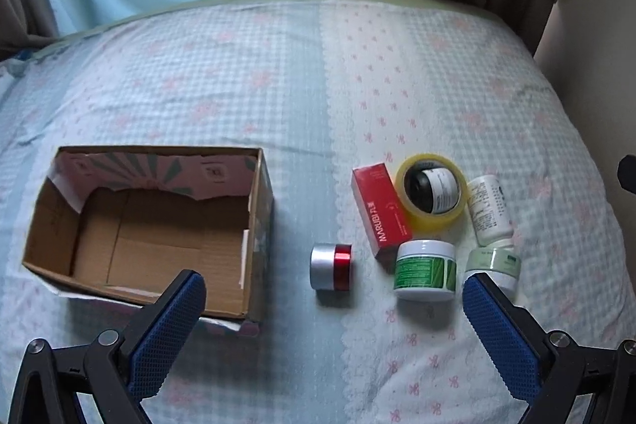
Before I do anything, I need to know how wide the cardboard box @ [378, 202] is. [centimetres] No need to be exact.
About 5 centimetres.
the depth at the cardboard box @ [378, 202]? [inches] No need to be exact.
About 13 inches from the camera.
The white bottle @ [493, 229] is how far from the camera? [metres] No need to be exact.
Estimated at 0.33 metres.
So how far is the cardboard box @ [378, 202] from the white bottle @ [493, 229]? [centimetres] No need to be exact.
Straight line: 14 centimetres.
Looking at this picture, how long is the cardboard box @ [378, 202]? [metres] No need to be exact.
Maybe 0.11 metres.
